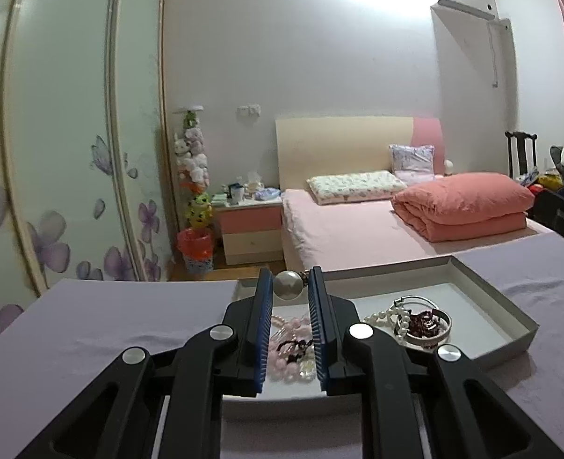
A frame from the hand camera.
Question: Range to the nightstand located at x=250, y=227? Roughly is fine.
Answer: about 201 centimeters

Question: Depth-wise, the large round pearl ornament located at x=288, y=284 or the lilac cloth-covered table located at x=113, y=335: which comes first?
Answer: the large round pearl ornament

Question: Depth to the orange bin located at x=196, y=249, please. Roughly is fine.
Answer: about 192 centimeters

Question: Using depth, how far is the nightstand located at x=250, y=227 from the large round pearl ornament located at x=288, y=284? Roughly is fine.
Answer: about 190 centimeters

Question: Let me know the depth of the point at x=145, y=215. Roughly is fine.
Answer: about 168 centimeters

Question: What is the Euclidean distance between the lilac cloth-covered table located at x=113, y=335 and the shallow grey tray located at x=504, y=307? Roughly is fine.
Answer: about 49 centimeters

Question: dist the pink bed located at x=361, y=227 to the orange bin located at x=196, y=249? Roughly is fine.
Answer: about 111 centimeters

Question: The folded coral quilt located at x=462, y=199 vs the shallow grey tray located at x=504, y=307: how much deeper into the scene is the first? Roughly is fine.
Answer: about 86 centimeters

